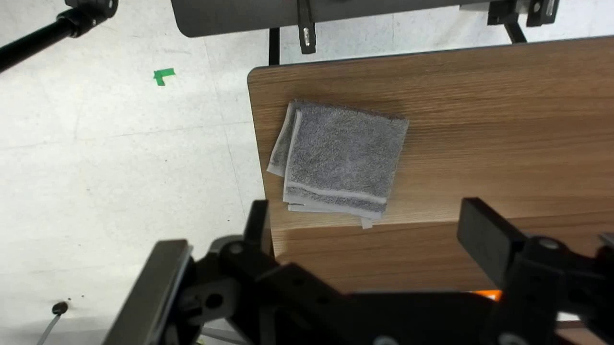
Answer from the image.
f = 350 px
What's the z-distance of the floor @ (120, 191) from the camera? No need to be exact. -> Close to 5 feet.
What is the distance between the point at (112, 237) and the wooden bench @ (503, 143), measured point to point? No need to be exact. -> Close to 5 feet.
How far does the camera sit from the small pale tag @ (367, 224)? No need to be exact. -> Looks like 2 feet.
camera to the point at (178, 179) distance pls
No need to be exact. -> Maybe 5 feet.
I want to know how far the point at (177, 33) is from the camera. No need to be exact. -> The camera is 4 feet from the point at (177, 33).
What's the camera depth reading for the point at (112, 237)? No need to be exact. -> Somewhere near 5 feet.
